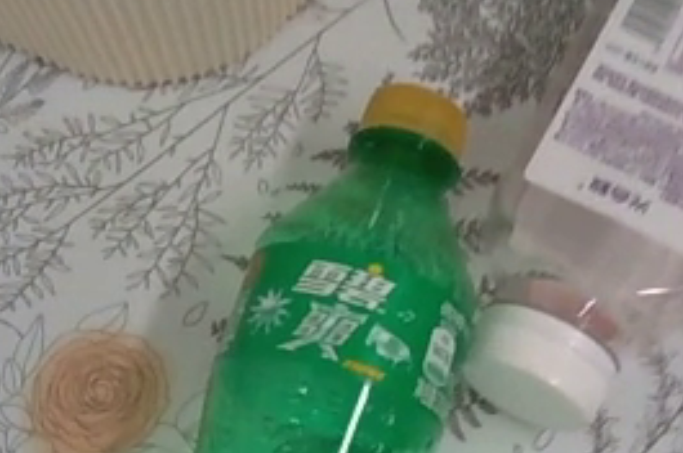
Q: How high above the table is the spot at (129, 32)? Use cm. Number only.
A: 3.1
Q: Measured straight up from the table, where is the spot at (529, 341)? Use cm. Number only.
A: 4.2
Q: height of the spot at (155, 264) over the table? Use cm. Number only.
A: 0.0
